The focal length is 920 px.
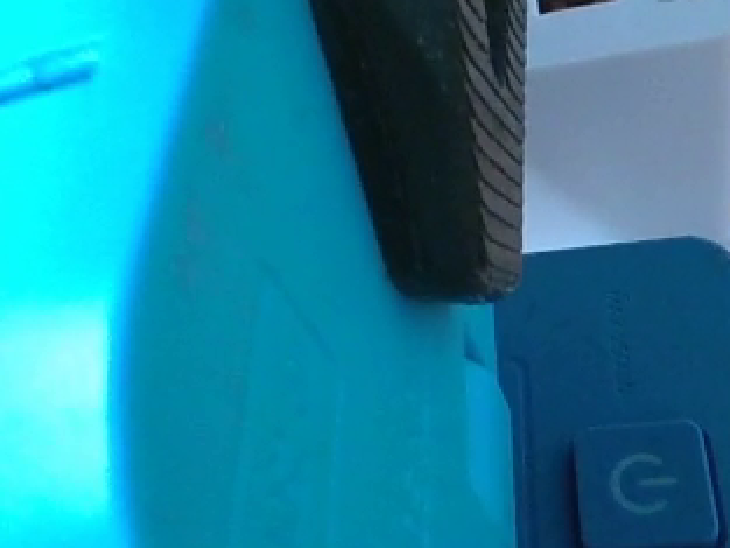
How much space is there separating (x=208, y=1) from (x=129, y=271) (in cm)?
1.4

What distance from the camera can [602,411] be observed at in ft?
0.275

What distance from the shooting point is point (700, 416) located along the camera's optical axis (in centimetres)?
8.1

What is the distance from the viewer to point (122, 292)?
0.030 m

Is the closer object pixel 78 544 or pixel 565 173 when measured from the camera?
pixel 78 544

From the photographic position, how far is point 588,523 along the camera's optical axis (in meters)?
0.076

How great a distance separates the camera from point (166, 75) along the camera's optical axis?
3.7 cm

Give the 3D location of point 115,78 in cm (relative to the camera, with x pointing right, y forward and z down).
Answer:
(-1.0, 3.7, -0.8)

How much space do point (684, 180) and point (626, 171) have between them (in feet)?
0.035

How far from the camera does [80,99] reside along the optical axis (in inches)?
1.47

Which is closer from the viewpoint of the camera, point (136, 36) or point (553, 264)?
point (136, 36)

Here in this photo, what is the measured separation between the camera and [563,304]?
0.093 m

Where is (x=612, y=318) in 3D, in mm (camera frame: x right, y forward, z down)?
(25, 90, 4)

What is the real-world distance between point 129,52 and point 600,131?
0.111 meters

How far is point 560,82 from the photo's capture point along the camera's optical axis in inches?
5.16

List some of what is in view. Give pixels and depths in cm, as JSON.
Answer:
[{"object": "white USB charger", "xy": [637, 26], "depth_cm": 12.7}, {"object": "dark blue switch panel", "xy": [649, 493], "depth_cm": 7.6}]

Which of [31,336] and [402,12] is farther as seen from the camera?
[402,12]
